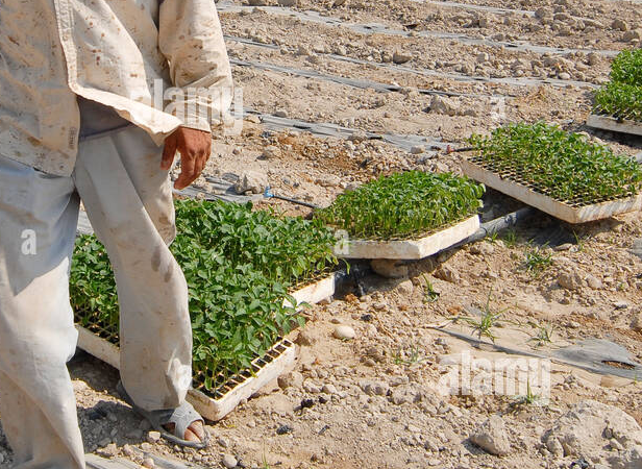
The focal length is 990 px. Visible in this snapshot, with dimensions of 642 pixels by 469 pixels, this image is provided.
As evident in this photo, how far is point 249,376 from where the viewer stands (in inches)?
130

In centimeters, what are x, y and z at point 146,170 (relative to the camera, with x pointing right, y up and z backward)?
(-45, 16, -252)

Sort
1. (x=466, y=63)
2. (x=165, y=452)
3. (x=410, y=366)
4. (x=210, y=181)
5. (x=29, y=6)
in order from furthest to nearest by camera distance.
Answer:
(x=466, y=63), (x=210, y=181), (x=410, y=366), (x=165, y=452), (x=29, y=6)

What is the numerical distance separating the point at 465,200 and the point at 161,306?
90.3 inches

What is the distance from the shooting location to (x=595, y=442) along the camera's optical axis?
320 cm

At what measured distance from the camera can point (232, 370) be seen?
10.7 ft

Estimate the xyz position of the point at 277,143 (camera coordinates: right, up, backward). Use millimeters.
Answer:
(-261, 549, -5979)

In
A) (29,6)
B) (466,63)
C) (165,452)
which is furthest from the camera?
(466,63)

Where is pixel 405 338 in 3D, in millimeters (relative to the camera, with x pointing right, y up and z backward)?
(321, -398, -3967)

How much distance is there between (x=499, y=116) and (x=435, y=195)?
2.48 m

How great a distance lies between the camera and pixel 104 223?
2509 millimetres

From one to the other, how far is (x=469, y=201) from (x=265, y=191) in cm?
104

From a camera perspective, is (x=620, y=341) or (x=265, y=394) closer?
(x=265, y=394)

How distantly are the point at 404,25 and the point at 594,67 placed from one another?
6.70 feet

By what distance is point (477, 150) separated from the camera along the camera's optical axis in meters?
5.61

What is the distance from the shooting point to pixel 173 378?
2848mm

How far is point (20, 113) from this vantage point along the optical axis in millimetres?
2354

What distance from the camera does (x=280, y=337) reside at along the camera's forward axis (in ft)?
11.8

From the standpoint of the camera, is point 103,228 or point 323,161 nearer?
point 103,228

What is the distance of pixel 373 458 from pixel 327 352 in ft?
2.38

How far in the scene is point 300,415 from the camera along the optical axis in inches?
130

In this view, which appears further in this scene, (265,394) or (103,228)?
(265,394)

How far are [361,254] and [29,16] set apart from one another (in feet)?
7.31
